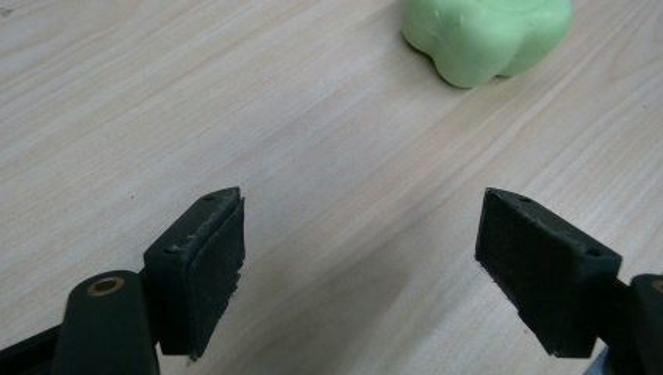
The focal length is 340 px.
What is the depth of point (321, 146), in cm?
14.2
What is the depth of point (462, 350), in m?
0.123
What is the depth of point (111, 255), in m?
0.123
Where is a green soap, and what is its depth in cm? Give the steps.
Position in the image: (487, 38)
Opposite edges: (412, 43), (555, 43)
Span in pixels = 555 - 412 = 143 px
True span ≈ 5.6 cm
Depth = focal length * true span / span in pixels = 340 * 5.6 / 143 = 13.3 cm
